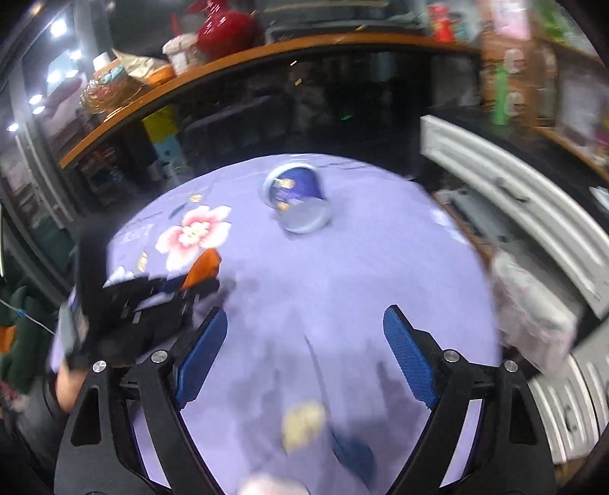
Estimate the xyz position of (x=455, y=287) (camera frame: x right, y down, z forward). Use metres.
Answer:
(0.154, 0.042, 0.202)

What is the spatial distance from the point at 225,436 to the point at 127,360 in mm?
109

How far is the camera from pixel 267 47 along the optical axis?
417 millimetres

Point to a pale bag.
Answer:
[533, 304]

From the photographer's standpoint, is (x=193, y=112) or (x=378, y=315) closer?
(x=378, y=315)

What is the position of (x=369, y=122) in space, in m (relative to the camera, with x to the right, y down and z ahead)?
(0.425, -0.818, 1.353)

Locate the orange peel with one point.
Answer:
(203, 268)

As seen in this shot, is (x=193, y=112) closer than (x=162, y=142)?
No

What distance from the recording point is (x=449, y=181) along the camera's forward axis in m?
0.79

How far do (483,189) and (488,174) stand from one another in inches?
2.02

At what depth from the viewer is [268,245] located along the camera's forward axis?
312mm

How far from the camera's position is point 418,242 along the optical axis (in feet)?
0.83

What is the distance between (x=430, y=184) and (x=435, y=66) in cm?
66.2

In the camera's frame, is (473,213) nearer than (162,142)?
Yes

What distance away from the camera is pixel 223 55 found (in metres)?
0.53

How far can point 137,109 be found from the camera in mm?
411

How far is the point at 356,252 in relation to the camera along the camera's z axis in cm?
26.7

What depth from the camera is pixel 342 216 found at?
1.041 ft

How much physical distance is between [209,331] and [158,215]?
1.651ft
